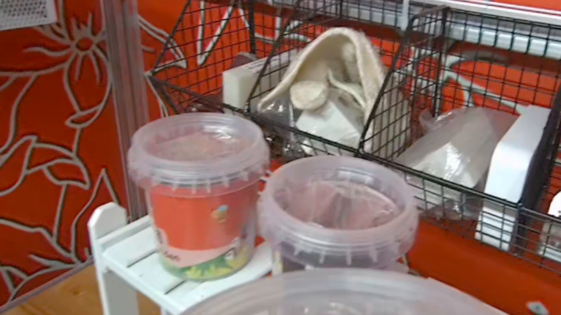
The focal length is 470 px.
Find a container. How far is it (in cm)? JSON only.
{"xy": [185, 178], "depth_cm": 22.6}
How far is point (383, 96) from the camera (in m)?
0.345
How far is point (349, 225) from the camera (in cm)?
22.7
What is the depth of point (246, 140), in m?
0.263
